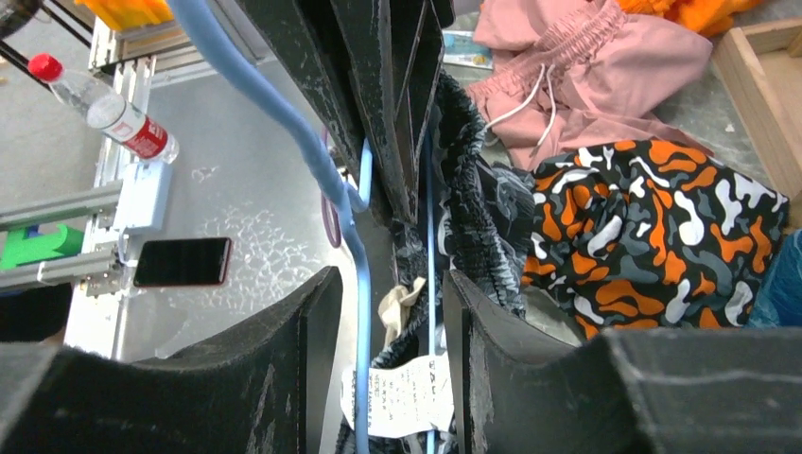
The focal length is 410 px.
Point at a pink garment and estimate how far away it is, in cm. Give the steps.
Position in the image: (625, 57)
Edge pixels: (470, 85), (683, 85)
Span in the image = 683 − 470 = 213 px
Physical span ≈ 28.8 cm
Distance = focal length × physical span / span in the image = 410 × 28.8 / 213 = 55.4 cm
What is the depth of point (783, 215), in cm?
47.1
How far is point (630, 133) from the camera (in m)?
0.529
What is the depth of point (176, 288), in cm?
62.2
